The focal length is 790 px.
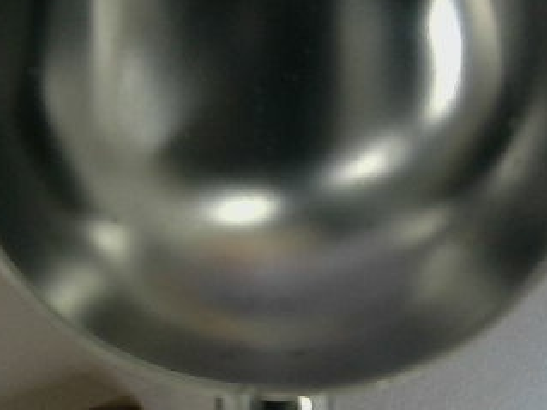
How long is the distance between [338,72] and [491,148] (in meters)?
0.027

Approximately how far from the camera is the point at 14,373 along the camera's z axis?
0.282 meters

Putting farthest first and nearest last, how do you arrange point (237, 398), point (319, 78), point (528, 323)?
point (528, 323) > point (319, 78) > point (237, 398)

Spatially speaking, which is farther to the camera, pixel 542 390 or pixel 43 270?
pixel 542 390

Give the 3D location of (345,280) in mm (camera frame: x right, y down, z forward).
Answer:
(11, 12, 123)

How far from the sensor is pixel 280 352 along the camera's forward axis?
0.116m

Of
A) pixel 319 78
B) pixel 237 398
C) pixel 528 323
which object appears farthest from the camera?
pixel 528 323

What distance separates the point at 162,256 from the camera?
4.78 inches

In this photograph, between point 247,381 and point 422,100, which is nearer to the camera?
point 247,381

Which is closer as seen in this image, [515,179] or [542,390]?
[515,179]

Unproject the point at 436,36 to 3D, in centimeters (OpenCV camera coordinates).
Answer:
(2.6, -2.7, 13.2)

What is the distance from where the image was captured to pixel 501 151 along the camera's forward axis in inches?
5.20

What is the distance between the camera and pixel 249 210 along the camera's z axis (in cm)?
12.4

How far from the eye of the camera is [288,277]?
12.1cm

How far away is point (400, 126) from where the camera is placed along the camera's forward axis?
130 mm

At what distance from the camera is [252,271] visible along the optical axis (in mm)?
121

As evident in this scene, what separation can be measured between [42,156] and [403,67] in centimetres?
5.9

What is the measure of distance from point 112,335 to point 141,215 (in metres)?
0.019

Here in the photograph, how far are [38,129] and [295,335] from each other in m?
0.051

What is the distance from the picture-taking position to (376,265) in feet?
0.409

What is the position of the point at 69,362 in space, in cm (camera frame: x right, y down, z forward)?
(-7.5, 5.8, 28.2)

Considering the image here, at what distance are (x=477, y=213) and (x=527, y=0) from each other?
0.115 ft
